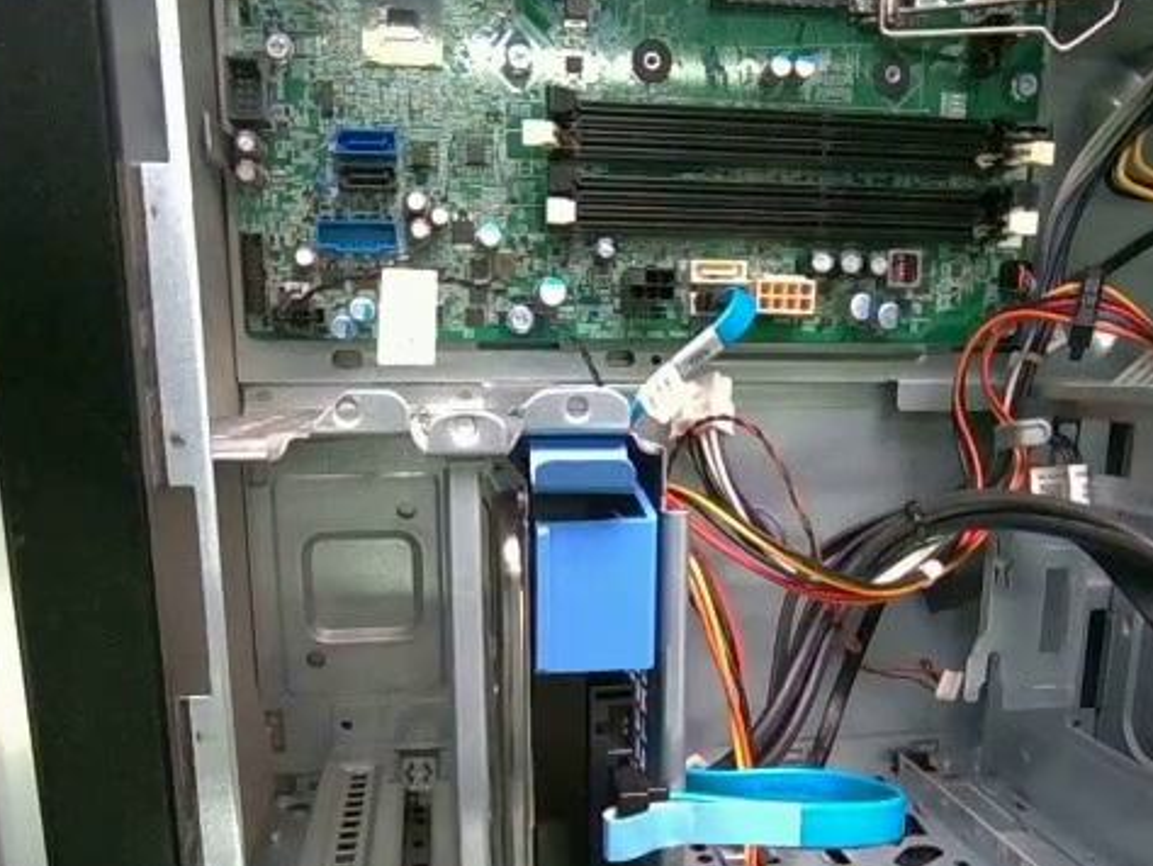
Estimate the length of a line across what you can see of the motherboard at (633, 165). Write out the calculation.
Real size ≈ 24.2 cm
Edges: (227, 165), (1044, 165)
Apparent size = 1044 − 227 = 817 px
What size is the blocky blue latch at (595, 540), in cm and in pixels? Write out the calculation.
Real size ≈ 4.0 cm
Edges: (593, 438), (598, 669)
Apparent size = √((598 − 593)² + (669 − 438)²) = 231 px
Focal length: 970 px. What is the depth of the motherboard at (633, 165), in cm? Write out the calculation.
Depth = focal length × real size / apparent size = 970 × 24.2 / 817 = 28.7 cm
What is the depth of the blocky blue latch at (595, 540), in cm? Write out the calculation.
Depth = focal length × real size / apparent size = 970 × 4.0 / 231 = 16.8 cm
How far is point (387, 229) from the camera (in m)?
0.28
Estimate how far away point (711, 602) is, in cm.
26.6
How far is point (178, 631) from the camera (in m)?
0.14
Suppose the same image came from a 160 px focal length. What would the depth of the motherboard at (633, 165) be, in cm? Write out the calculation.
Depth = focal length × real size / apparent size = 160 × 24.2 / 817 = 4.7 cm
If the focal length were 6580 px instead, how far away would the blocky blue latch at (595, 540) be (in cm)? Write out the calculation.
Depth = focal length × real size / apparent size = 6580 × 4.0 / 231 = 113.9 cm
